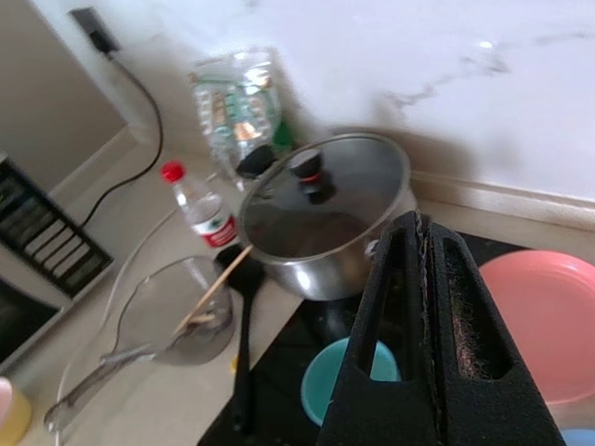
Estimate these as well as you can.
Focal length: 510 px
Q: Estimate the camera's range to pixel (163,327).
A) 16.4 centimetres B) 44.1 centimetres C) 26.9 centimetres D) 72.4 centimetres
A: D) 72.4 centimetres
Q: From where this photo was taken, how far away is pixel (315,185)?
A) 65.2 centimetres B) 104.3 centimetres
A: A) 65.2 centimetres
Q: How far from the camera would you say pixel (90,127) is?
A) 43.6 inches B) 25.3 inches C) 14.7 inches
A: A) 43.6 inches
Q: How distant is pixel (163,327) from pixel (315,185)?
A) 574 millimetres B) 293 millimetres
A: B) 293 millimetres
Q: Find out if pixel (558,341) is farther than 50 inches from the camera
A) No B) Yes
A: A) No
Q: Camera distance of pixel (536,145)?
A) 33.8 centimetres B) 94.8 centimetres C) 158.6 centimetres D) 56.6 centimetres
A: D) 56.6 centimetres
